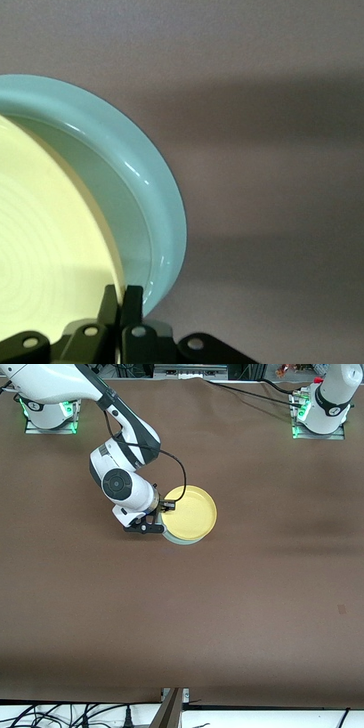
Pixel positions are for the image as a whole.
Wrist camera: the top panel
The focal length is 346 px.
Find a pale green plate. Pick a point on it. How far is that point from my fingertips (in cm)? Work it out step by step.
Where the fingertips would meet: pixel (126, 307), depth ≈ 16.4 cm
Pale green plate: pixel (139, 182), depth ≈ 18.0 cm
Ahead = object depth − fingertip depth = 18.0 − 16.4 = 1.6 cm
Right of the fingertips ≈ 0.6 cm
Down from the fingertips ≈ -6.0 cm
Total distance = √(ahead² + right² + down²) = √(1.6² + 0.6² + (-6.0)²) = 6.2 cm
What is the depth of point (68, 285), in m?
0.180
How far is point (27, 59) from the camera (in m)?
0.185
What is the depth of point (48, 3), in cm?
17.2
